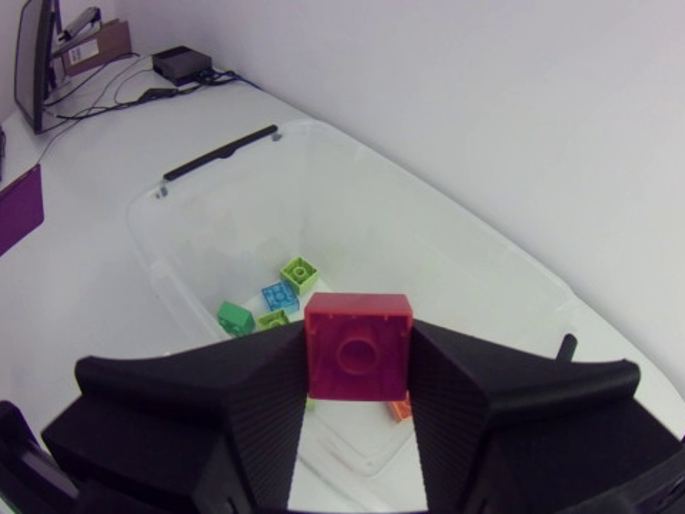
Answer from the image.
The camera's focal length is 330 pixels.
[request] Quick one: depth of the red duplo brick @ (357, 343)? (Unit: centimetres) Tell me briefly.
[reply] Maybe 9.2 cm.
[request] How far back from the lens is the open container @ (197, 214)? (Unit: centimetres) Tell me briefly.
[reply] Around 24.3 cm.
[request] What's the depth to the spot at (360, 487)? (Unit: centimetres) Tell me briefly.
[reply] 24.6 cm from the camera.
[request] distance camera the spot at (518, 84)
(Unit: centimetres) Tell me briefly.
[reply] Roughly 33.3 cm from the viewpoint.
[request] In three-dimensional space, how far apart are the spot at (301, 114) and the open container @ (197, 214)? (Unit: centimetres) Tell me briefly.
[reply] About 47.4 cm, straight-line.
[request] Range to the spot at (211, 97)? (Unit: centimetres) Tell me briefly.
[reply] That's 66.1 cm.
